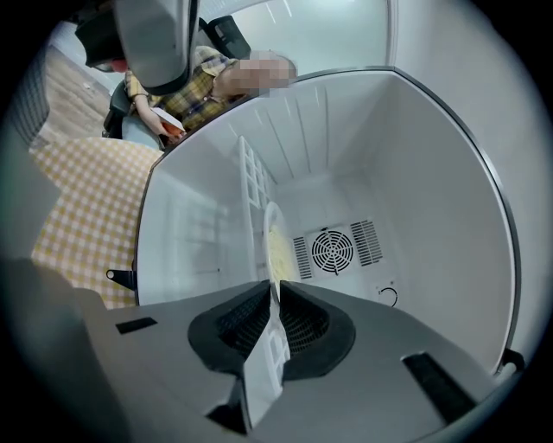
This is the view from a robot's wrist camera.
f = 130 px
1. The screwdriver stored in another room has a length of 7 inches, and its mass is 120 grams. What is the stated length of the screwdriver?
The stated length of the screwdriver is 7 inches.
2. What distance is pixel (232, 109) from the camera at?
5.3 in
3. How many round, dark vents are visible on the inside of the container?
There is one round, dark vent visible.
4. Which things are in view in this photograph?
Gripper, white container, round vent, checked cloth, seated person
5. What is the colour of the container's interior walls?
White
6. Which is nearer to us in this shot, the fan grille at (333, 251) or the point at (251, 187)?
The point at (251, 187)
